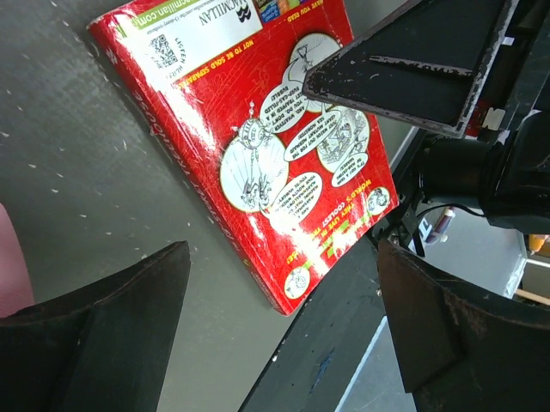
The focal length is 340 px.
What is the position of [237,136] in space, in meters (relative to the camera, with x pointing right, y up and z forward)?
(-0.022, 0.037, 0.177)

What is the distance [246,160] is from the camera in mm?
183

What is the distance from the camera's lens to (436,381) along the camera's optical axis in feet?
0.294

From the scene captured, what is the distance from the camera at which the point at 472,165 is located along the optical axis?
0.281 m

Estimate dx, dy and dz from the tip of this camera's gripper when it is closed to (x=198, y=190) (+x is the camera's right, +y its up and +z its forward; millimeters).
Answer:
(-43, 27, 28)

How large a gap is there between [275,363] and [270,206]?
0.435ft

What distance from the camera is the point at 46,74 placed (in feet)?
0.433

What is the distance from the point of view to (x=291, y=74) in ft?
0.621

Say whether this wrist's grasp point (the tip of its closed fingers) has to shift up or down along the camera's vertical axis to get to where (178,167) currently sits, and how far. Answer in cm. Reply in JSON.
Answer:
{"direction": "up", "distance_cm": 4.0}

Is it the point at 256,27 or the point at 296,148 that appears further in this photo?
the point at 296,148

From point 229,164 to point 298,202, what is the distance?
57 millimetres

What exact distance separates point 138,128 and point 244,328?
0.146 meters

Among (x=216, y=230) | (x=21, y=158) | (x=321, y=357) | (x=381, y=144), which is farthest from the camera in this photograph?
(x=321, y=357)

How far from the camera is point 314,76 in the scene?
16.8 centimetres

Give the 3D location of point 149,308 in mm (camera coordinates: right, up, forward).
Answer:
(-41, -32, 105)

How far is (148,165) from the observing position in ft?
0.543

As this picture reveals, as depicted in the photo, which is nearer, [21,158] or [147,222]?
[21,158]

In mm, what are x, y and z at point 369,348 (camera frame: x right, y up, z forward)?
(92, -145, 341)

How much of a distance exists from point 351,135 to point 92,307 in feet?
0.632

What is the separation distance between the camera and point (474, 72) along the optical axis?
0.132m

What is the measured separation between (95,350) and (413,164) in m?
0.304

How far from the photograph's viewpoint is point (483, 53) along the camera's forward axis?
0.425 feet

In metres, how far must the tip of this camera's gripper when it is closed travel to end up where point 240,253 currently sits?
0.060

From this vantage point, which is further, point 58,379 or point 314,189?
point 314,189

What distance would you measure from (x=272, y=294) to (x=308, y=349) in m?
0.090

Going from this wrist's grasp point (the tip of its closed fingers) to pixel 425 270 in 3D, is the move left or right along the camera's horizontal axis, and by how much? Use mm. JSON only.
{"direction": "right", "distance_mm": 45}

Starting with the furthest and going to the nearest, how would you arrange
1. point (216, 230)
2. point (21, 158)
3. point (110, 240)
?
point (216, 230), point (110, 240), point (21, 158)
